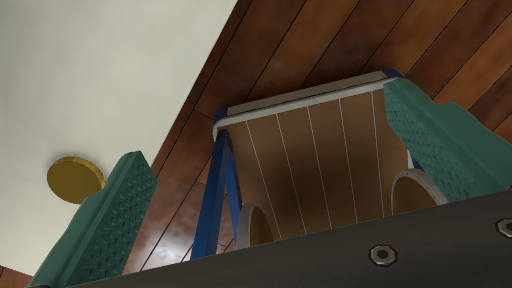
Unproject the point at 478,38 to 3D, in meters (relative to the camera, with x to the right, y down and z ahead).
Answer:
(0.646, -0.306, 0.970)

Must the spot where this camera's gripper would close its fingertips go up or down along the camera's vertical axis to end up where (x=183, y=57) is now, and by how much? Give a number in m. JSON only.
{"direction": "up", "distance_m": 0.109}

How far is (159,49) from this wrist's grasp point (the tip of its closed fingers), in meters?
0.327

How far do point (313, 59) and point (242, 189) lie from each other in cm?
45.1

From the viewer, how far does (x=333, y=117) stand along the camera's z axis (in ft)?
3.034

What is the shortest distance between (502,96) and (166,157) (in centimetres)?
111.4

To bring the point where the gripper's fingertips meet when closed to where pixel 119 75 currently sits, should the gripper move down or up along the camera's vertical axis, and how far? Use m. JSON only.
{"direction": "up", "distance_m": 0.088}

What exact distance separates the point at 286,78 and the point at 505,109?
0.719 meters

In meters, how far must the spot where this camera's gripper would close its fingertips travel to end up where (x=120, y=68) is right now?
0.355

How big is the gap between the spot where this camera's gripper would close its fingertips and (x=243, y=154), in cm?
83.1

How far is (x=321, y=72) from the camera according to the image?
1018 millimetres

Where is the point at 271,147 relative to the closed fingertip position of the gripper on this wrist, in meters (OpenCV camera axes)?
(0.042, 0.014, 0.818)

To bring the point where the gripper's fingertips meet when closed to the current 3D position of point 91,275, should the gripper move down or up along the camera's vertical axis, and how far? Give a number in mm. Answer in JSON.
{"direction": "down", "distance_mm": 44}

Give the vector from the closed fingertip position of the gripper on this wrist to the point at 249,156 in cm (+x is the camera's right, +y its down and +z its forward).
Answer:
(-2.2, 4.0, 83.2)

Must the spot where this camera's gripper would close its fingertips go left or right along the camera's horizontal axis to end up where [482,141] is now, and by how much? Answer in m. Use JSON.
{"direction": "right", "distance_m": 0.059}

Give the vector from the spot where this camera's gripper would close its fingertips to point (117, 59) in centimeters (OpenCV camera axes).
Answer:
(-18.3, -10.7, 28.3)

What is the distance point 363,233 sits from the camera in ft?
0.202

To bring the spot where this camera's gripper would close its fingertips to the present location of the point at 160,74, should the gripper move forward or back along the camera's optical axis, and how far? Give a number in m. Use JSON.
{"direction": "forward", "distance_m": 0.293}

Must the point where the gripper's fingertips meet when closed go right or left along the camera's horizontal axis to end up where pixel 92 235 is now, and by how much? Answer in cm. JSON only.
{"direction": "left", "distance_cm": 5.6}

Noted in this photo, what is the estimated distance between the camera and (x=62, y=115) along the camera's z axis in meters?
0.474
